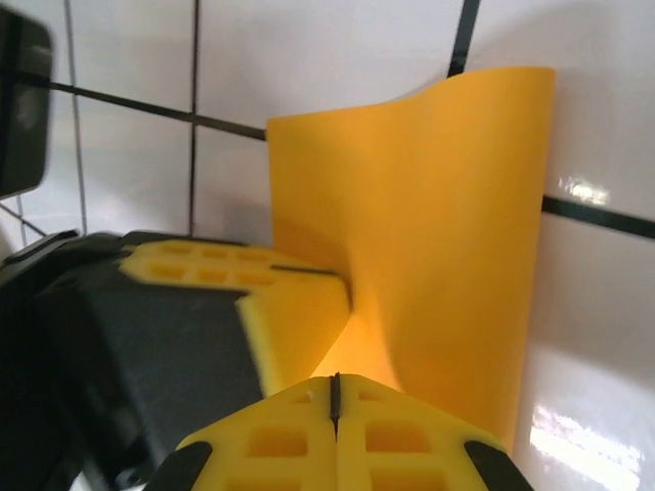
The distance from the camera to the paper @ x=440, y=224 is 10.1 cm.
The estimated depth of the surface at x=284, y=100 from the camera is 12.9 cm.
From where the picture was taken, the surface at x=318, y=413 is about 7.2 cm away.
The camera's distance to the surface at x=230, y=71 comes out to 14.0 cm.
From the lens, the surface at x=442, y=306 is about 10.5 cm away.
The distance of the surface at x=284, y=100 from the paper @ x=440, y=224 is about 6.6 cm.
Relative to the camera, the surface at x=276, y=89 sits at a depth of 13.0 cm.
